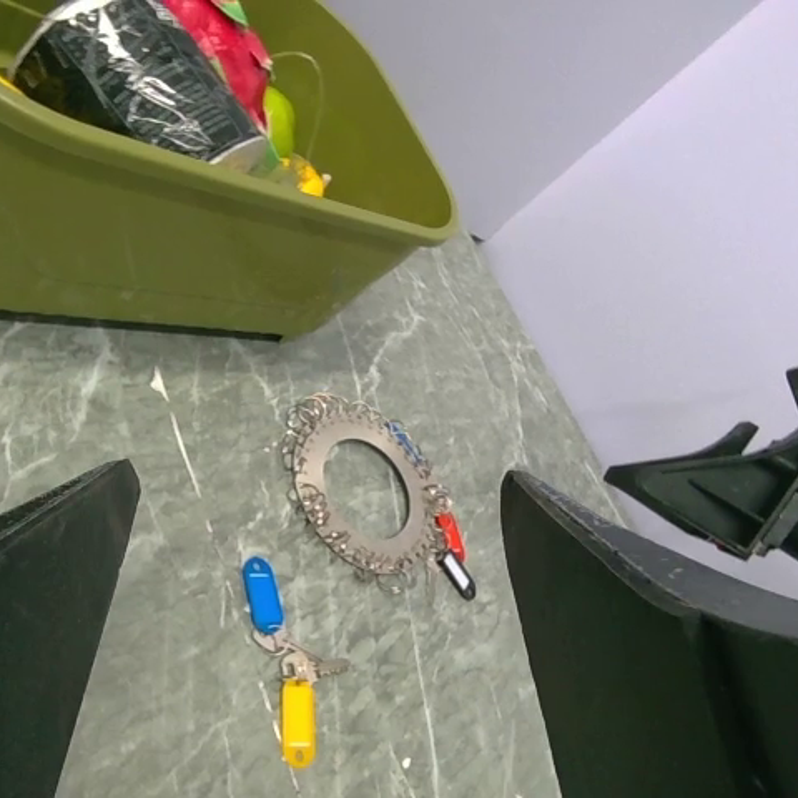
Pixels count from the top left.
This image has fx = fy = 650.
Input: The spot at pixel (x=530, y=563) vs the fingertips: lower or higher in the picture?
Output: lower
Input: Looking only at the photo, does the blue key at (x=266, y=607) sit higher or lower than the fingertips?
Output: lower
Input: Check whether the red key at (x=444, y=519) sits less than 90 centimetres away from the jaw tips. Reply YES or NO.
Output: YES
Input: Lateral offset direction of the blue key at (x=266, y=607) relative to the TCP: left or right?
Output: left
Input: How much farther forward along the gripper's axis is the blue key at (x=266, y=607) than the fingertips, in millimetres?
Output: 76
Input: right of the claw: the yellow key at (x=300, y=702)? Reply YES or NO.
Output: NO
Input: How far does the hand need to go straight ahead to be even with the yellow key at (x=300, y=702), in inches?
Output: 1.0
